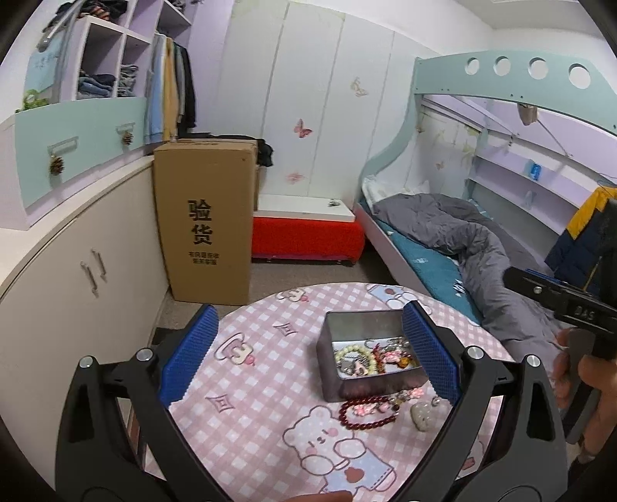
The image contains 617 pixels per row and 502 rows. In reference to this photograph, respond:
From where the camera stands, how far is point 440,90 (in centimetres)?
115.1

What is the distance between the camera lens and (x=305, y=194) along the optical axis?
5.795ft

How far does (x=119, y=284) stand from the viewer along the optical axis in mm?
628

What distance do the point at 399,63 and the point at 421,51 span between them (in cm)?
27.1

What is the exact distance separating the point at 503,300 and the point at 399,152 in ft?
4.49

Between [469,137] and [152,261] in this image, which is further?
[469,137]

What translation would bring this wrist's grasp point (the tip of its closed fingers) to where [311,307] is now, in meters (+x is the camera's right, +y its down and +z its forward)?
(0.003, 0.076, 0.238)

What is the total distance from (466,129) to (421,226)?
4.076 feet

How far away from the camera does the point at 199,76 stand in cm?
111.7

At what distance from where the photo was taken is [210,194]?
36.41 inches

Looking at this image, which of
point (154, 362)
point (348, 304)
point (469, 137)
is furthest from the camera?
point (469, 137)

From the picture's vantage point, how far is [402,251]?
3.970 feet

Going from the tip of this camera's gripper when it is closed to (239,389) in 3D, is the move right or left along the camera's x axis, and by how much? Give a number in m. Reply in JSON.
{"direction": "left", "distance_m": 0.082}

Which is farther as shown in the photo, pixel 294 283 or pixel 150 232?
pixel 294 283

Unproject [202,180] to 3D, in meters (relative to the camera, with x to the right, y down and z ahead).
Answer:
(-0.439, -0.234, 0.885)

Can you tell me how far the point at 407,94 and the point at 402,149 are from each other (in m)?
0.46

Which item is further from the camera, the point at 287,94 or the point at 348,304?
the point at 287,94

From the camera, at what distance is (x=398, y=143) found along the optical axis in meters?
1.64

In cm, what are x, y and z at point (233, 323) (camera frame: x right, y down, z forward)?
(-11.1, 12.1, 31.5)

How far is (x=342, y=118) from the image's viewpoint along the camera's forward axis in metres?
1.52

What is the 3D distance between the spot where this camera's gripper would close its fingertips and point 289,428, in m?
0.18

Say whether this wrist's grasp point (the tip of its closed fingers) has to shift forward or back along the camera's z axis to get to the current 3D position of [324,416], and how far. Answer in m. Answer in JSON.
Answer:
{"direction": "forward", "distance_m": 0.084}

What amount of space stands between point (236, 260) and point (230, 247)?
78 mm

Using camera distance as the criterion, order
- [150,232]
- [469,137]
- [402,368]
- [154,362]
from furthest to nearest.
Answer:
[469,137] → [150,232] → [402,368] → [154,362]

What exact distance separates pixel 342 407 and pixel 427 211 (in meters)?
1.50

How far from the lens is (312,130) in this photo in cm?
153.6

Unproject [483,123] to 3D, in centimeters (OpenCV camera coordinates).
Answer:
(162.4, -107.6, 159.7)
